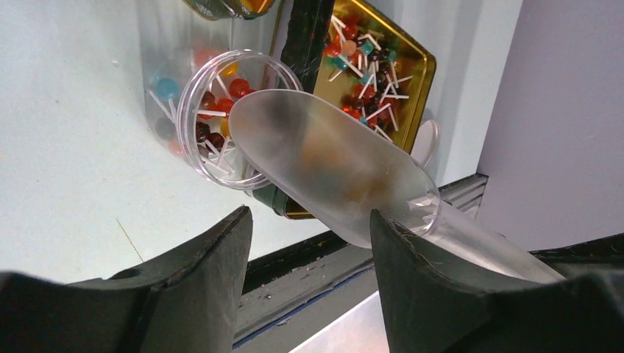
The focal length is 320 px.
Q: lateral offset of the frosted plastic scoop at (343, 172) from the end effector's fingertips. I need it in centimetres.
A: Right 1.7cm.
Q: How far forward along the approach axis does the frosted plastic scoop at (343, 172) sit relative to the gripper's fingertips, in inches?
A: Around 0.9in.
